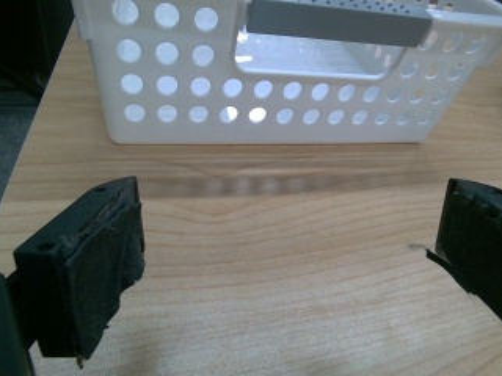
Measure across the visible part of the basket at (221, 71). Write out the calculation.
True size ≈ 18.7 cm
Opposite edges: (96, 72), (471, 72)
Apparent size = 471 - 96 = 375 px
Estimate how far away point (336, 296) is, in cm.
13.5
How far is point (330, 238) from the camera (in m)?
0.155
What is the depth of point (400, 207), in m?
0.177
